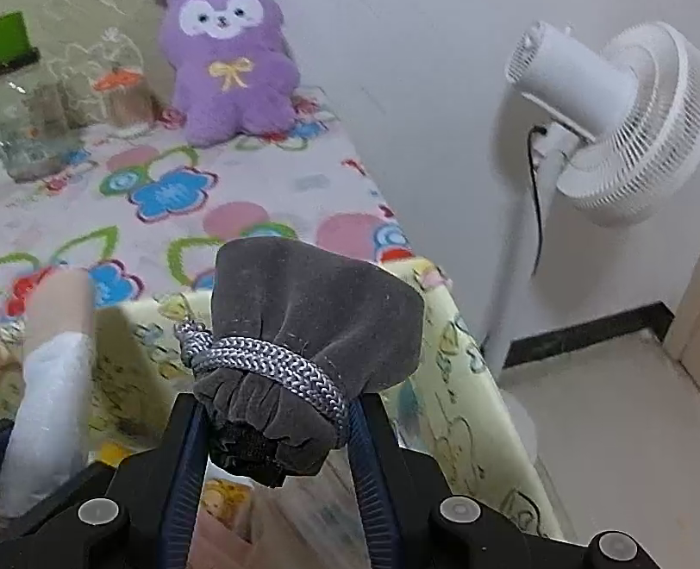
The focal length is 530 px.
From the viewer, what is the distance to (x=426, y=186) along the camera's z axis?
824mm

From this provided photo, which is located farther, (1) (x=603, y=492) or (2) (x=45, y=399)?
(1) (x=603, y=492)

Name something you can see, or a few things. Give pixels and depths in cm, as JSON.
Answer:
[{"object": "grey drawstring pouch", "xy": [312, 324], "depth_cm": 11.8}, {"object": "white floor fan", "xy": [618, 117], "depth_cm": 58.0}]

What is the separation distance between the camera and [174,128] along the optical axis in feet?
1.898

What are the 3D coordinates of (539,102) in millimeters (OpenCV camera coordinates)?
(241, -222, 606)

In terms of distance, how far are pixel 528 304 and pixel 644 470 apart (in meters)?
0.462

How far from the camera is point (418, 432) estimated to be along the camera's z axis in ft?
0.714

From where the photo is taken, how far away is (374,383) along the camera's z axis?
0.120 meters

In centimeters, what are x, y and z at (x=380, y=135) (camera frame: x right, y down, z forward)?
(4.7, -21.4, 75.0)

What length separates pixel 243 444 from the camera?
0.367 feet

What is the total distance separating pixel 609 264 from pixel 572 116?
57.9cm

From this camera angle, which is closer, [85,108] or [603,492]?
[85,108]

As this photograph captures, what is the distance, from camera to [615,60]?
594mm

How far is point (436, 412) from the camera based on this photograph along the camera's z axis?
0.650ft

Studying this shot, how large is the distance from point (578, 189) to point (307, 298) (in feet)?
2.023

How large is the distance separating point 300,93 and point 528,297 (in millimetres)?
674

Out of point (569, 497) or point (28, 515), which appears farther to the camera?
point (569, 497)

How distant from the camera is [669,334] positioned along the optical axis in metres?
1.212
